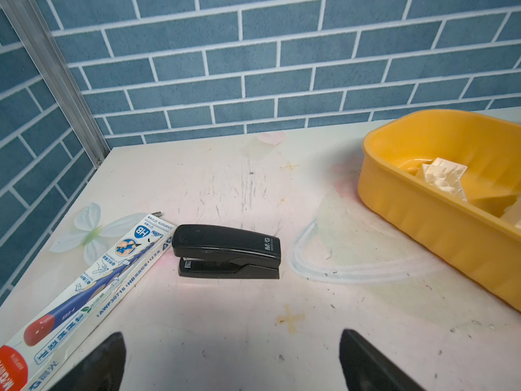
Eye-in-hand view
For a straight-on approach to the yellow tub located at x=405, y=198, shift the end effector 0.167 meters right and 0.004 meters up.
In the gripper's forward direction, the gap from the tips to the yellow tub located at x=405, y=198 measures 0.128 meters.
